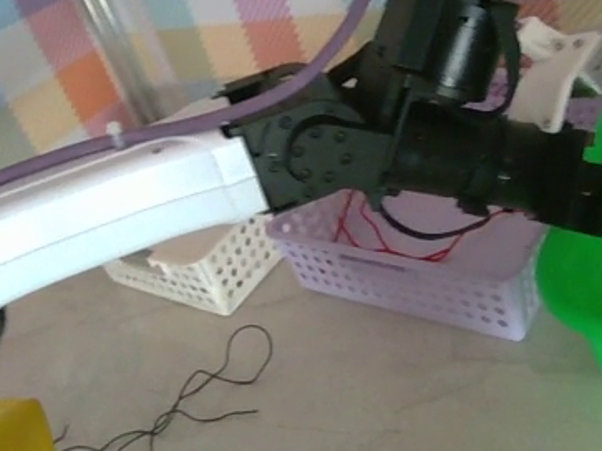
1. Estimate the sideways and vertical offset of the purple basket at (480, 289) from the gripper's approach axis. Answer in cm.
right 8.7 centimetres, down 22.5 centimetres
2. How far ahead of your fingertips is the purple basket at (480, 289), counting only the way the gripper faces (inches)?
approximately 13.8 inches
